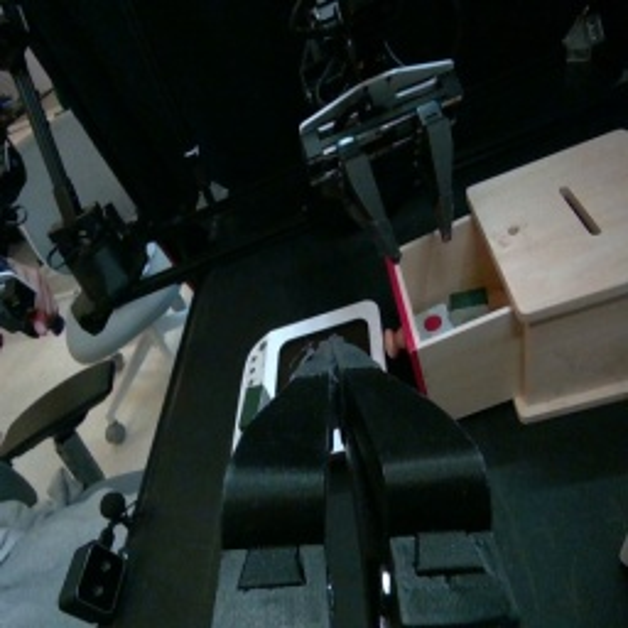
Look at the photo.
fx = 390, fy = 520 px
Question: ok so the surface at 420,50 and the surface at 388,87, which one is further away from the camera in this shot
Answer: surface at 420,50

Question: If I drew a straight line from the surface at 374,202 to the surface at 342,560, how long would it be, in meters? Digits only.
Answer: 0.234

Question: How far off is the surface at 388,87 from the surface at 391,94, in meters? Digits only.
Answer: 0.005

